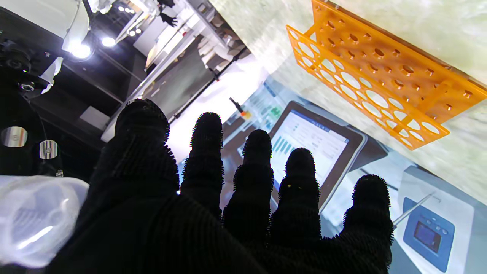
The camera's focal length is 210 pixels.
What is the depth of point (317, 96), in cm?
67.0
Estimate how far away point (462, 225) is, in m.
0.447
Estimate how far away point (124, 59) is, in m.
4.276
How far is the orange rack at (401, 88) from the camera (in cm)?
25.2
